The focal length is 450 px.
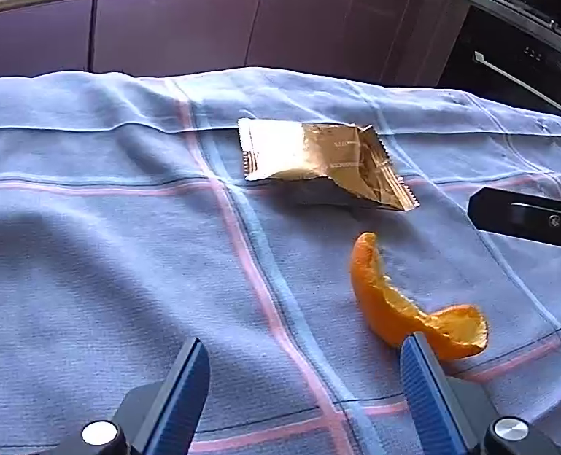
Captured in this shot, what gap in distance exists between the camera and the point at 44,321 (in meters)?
0.165

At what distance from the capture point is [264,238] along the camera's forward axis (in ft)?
0.769

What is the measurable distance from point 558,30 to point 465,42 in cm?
35.7

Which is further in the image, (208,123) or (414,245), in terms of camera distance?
(208,123)

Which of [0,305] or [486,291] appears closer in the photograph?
[0,305]

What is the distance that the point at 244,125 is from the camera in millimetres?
296

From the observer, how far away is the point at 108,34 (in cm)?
55.2

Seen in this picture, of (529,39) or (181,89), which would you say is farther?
(529,39)

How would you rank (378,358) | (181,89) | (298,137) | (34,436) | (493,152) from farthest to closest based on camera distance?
1. (493,152)
2. (181,89)
3. (298,137)
4. (378,358)
5. (34,436)

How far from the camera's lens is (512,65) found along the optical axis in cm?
136.4

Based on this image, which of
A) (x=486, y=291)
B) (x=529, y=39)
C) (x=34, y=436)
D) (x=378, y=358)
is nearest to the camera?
(x=34, y=436)

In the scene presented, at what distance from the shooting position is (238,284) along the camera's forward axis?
0.208m

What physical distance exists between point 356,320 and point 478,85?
1.523 meters

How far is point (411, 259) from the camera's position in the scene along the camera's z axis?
0.835ft

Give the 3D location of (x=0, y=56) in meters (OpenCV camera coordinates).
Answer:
(-0.344, -0.207, 0.439)

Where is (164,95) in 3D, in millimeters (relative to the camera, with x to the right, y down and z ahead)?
(-84, -95, 304)

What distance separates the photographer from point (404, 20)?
125.3cm

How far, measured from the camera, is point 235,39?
29.97 inches

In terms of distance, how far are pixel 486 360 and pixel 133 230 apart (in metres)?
0.191

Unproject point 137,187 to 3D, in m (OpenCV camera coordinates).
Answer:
(-0.080, -0.023, 0.241)

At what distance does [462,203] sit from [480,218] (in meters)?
0.150

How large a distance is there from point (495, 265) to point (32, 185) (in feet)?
0.936
